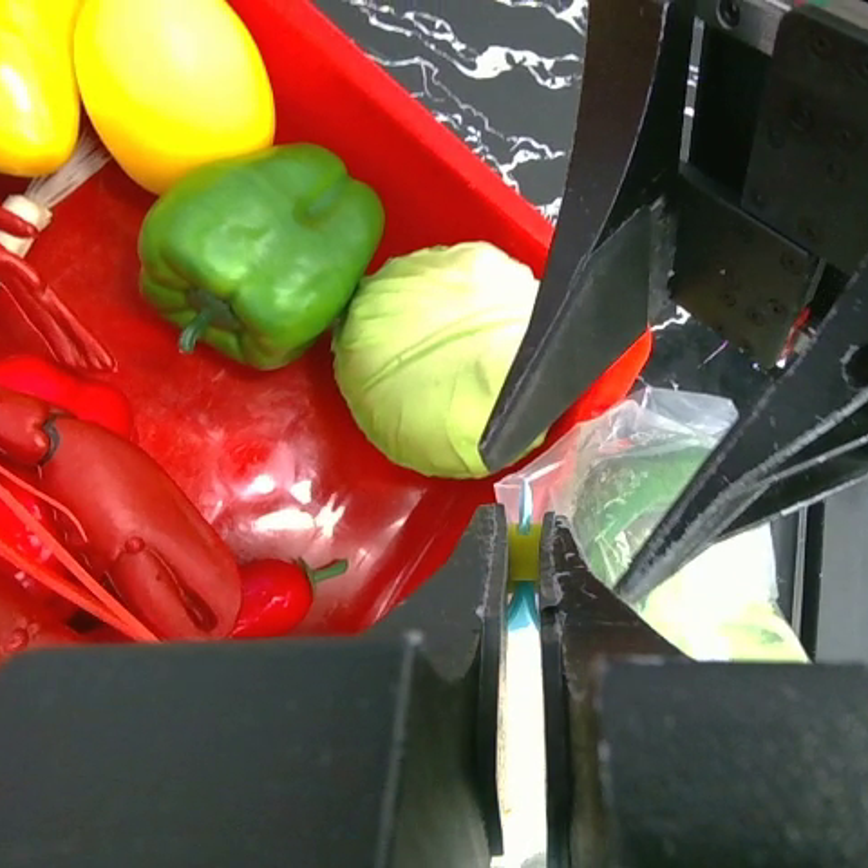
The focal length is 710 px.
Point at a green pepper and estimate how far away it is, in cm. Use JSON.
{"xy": [257, 248], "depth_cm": 25.0}
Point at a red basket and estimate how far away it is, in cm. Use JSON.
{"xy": [266, 451], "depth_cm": 30.9}
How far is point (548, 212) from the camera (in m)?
0.40
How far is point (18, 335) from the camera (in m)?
0.27
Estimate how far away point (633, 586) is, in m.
0.17
